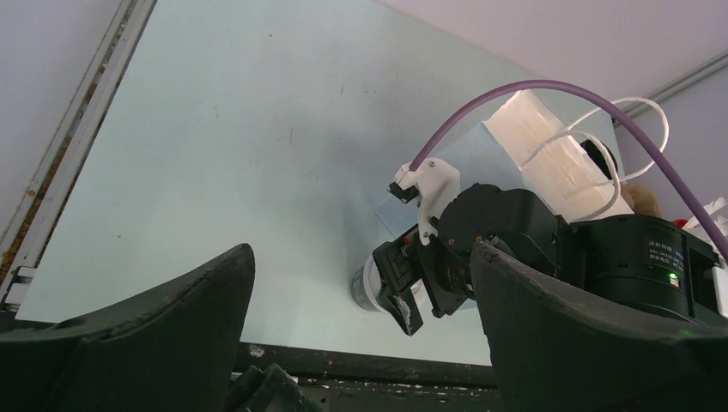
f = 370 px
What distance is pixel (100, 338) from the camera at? roughly 6 centimeters
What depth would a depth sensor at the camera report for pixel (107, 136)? roughly 48 centimeters
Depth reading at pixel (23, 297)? roughly 39 centimeters
